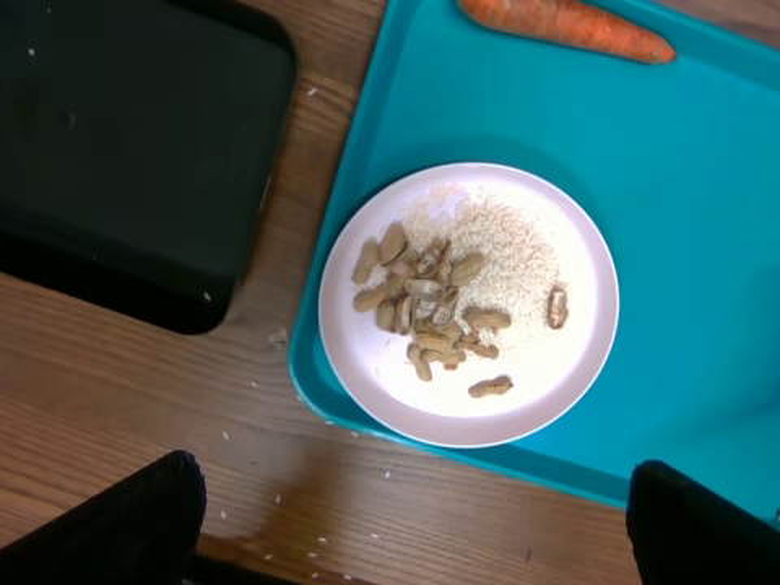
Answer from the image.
Operator: Left/right offset of the white plate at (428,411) with respect to the end effector? I need it in centimetres.
Robot: 0.7 cm to the right
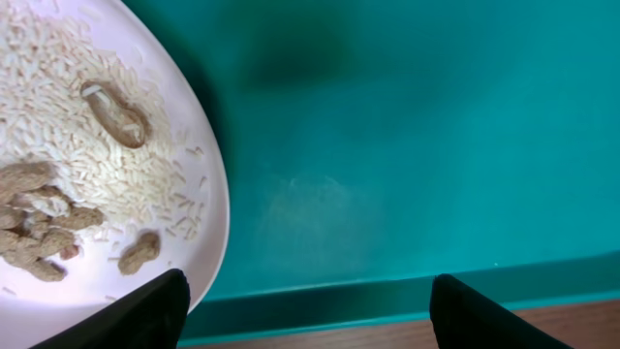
Operator: Left/right offset of the white plate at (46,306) with respect to the end effector? I need it in centimetres.
Robot: 13.9 cm to the left
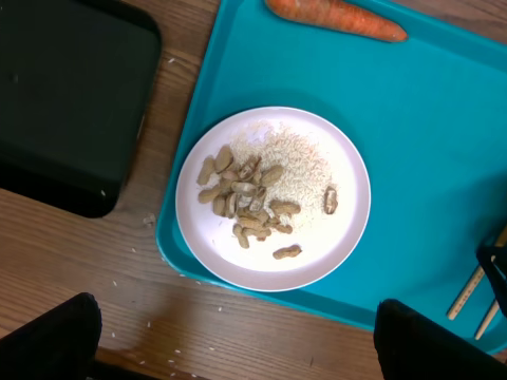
Operator: Left/right offset of the carrot with respect to the end effector? I need it in centimetres.
Robot: 7.9 cm to the right
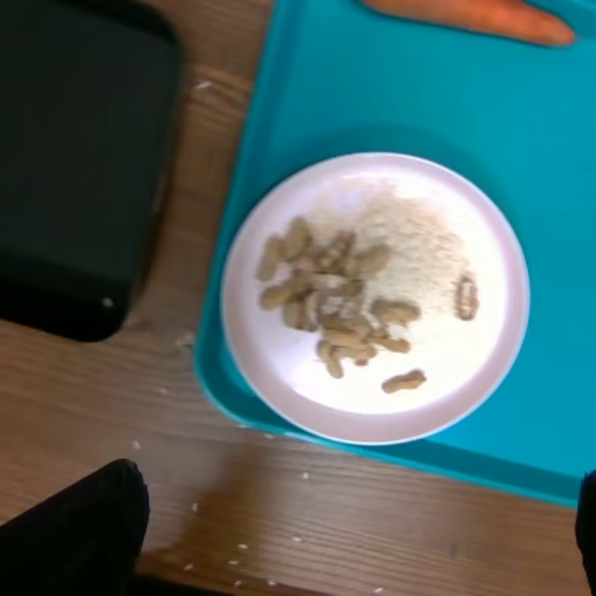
Operator: Left/right offset of the white plate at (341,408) with respect to the end effector? I need it in centimetres.
Robot: 1.5 cm to the left
